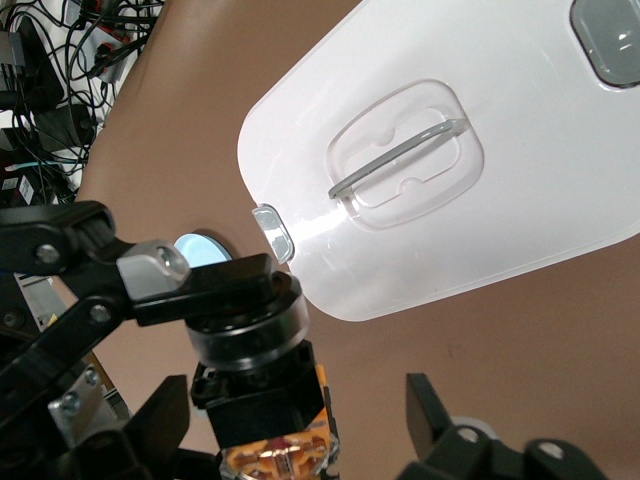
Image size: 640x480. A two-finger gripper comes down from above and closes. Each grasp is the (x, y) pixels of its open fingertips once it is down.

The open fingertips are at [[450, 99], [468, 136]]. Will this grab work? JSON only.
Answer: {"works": false, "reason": "off_balance"}

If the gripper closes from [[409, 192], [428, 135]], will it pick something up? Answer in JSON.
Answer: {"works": false, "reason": "finger_hits_object"}

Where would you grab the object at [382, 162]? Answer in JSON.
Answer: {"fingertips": [[379, 144], [396, 176]]}

